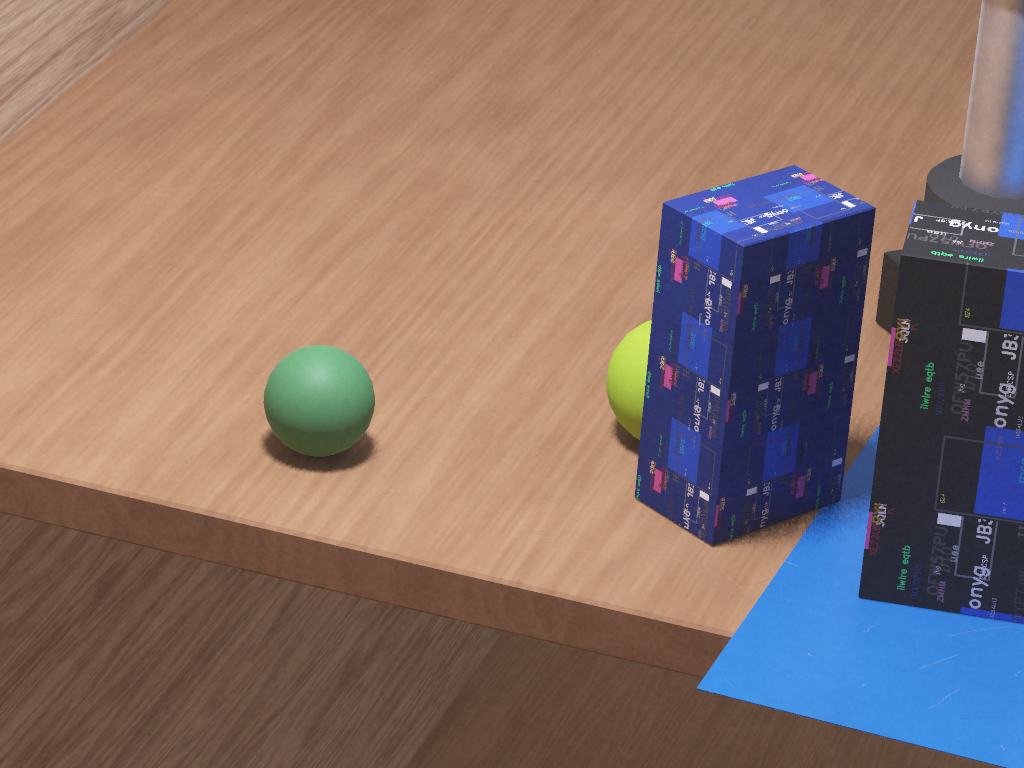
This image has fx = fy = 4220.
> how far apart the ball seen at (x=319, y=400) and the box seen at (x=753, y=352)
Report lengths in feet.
0.7
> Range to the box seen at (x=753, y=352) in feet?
6.9
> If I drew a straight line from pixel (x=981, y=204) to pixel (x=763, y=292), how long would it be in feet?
1.3
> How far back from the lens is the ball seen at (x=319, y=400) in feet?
7.1
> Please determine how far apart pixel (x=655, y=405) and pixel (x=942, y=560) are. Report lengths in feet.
0.6
